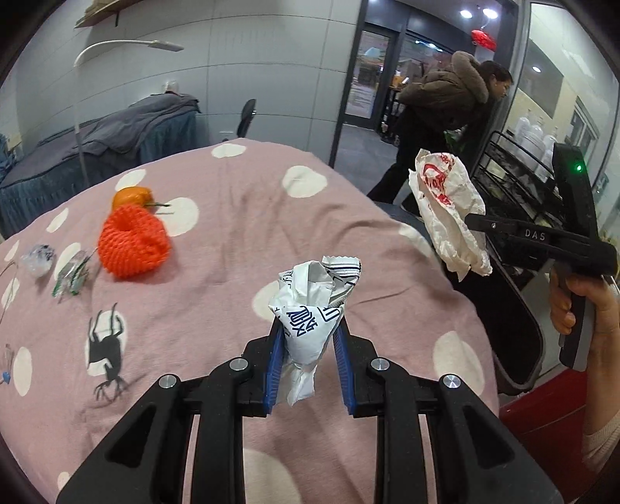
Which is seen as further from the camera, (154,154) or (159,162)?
(154,154)

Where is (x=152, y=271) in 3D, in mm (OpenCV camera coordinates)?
(-175, 12, 218)

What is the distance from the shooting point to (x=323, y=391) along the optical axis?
15.3 cm

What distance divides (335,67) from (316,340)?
51.41 inches

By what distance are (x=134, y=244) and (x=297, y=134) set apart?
122.6cm

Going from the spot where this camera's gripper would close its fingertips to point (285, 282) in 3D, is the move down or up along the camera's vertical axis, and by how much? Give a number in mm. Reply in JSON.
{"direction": "up", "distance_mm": 24}

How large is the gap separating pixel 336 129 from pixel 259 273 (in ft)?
3.914

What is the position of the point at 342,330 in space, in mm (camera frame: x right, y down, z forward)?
(14, 31, 103)

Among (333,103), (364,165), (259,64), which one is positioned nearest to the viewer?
(259,64)

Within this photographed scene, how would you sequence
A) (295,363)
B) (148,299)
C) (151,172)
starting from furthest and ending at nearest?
(151,172) → (148,299) → (295,363)

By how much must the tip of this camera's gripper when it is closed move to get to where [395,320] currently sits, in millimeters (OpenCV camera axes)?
(74, 18, 67)

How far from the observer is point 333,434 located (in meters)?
0.129

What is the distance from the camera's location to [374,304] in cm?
21.2

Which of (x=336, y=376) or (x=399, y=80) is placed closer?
(x=336, y=376)

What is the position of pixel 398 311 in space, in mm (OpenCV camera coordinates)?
(78, 46, 203)

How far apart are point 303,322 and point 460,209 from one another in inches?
8.68

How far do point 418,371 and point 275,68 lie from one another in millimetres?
1327

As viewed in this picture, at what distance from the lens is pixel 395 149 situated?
10.710 feet

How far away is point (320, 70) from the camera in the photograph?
0.926m

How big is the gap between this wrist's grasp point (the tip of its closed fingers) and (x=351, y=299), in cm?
10.0

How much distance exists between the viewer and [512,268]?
0.772m

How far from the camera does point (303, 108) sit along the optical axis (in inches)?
42.79

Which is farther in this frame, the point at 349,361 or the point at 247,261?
the point at 247,261

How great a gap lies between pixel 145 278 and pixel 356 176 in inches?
91.94

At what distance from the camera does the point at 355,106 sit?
365.5cm

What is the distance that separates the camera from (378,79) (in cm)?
320.5

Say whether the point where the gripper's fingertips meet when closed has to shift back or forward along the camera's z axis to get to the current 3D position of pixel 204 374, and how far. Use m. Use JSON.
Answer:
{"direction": "forward", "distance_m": 0.023}
